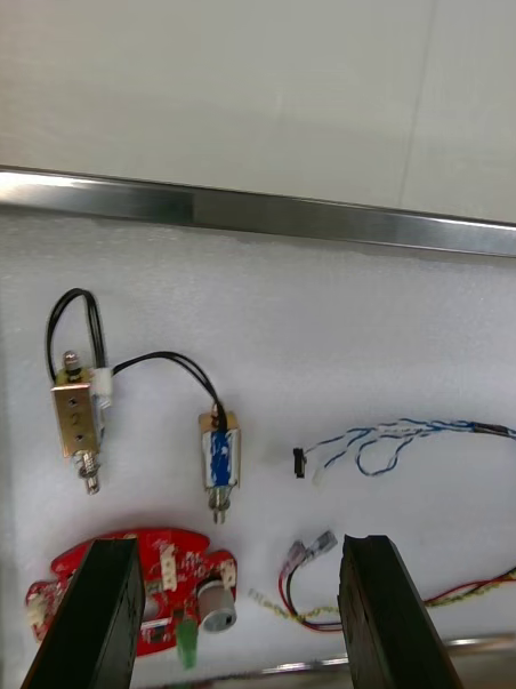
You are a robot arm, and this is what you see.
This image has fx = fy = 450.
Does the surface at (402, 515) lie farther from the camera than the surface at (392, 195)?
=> Yes
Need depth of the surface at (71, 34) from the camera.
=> 14.2 cm
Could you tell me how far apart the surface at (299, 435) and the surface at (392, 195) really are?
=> 11.0 cm
